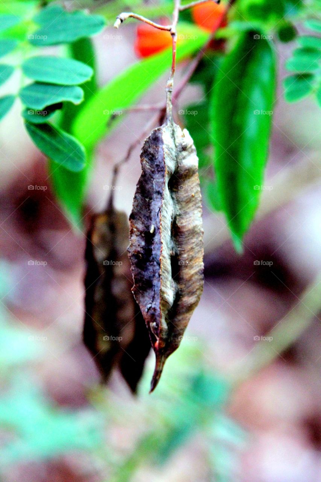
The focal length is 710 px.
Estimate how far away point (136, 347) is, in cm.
21.3
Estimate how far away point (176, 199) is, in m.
0.170
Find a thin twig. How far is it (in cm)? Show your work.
Location: (140, 18)
Endpoints: (116, 16), (171, 27)
Apparent size = sqrt((171 - 116)**2 + (27 - 16)**2) = 56 px
Physical size ~ 1.3 cm
Depth = focal length * physical size / apparent size = 710 * 1.3 / 56 = 16.5 cm
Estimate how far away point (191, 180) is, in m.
0.170
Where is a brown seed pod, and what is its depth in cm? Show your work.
Location: (166, 239)
Endpoints: (151, 389), (168, 121)
Apparent size = sqrt((168 - 151)**2 + (389 - 121)**2) = 269 px
Physical size ~ 6.3 cm
Depth = focal length * physical size / apparent size = 710 * 6.3 / 269 = 16.6 cm
